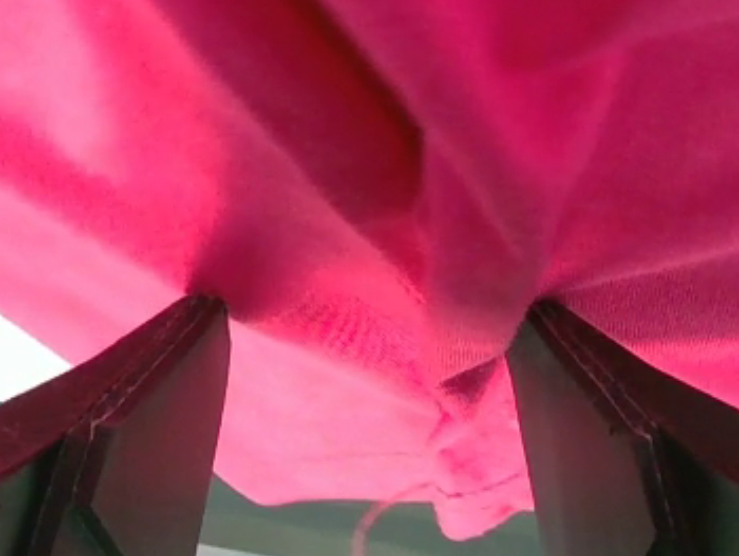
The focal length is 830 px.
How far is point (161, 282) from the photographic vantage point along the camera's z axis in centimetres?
14.7

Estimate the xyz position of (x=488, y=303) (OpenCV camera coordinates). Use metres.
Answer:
(0.019, 0.004, 0.135)

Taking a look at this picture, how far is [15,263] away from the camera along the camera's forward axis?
0.518 feet

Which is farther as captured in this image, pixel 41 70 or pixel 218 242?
pixel 218 242

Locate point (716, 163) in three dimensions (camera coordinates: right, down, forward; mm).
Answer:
(47, -15, 111)

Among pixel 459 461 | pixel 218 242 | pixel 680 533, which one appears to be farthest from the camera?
pixel 459 461

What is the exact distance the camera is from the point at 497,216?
12.1 centimetres

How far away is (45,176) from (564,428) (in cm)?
8.8

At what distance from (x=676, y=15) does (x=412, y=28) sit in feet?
0.10

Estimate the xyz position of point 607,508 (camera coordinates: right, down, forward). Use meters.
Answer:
(0.026, 0.025, 0.095)

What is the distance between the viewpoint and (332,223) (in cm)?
12.8

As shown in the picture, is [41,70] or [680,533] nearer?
[680,533]

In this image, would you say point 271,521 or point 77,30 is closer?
point 77,30

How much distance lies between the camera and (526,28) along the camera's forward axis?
0.320 feet

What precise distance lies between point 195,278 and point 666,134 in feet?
0.27

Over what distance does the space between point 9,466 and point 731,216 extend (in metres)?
0.10

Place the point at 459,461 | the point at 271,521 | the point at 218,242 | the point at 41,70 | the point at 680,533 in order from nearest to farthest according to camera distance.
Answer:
the point at 680,533 < the point at 41,70 < the point at 218,242 < the point at 459,461 < the point at 271,521

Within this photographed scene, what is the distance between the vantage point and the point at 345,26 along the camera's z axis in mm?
100

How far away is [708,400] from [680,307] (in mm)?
40

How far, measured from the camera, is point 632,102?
105 millimetres

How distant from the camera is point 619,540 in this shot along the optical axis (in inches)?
3.56

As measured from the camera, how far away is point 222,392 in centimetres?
14.9

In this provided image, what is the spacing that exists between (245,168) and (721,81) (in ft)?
0.21
